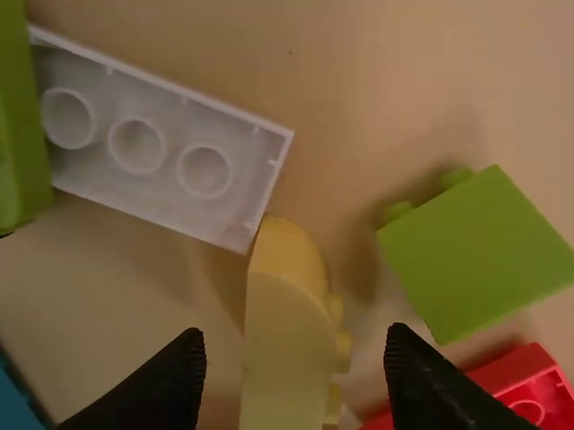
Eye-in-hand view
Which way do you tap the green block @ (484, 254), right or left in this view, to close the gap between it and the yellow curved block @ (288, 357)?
Left
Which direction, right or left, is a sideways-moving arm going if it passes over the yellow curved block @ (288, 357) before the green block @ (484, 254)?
Right
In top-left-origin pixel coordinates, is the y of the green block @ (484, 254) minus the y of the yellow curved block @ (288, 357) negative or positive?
Negative
